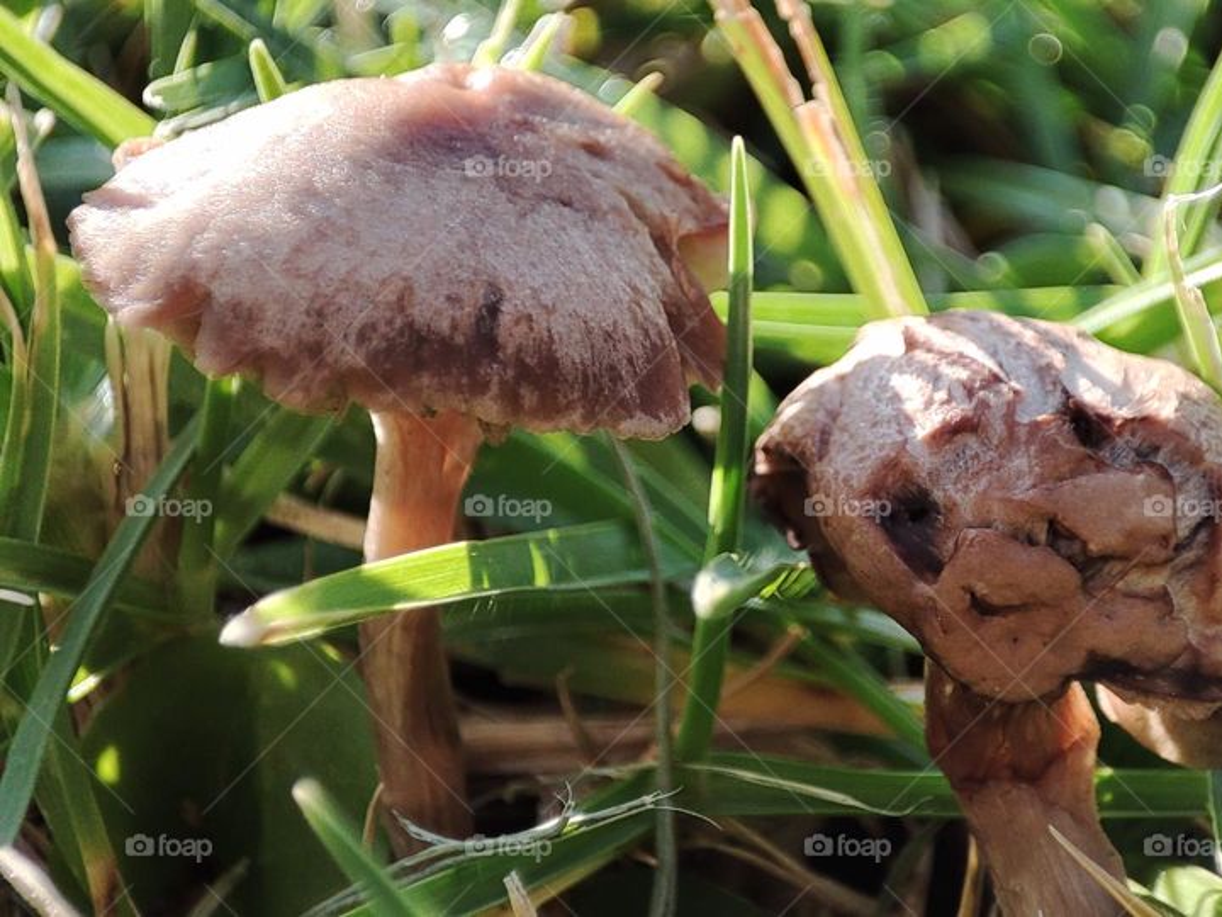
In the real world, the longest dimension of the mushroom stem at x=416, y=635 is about two centimetres.
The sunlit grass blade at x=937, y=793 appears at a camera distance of thirteen centimetres.
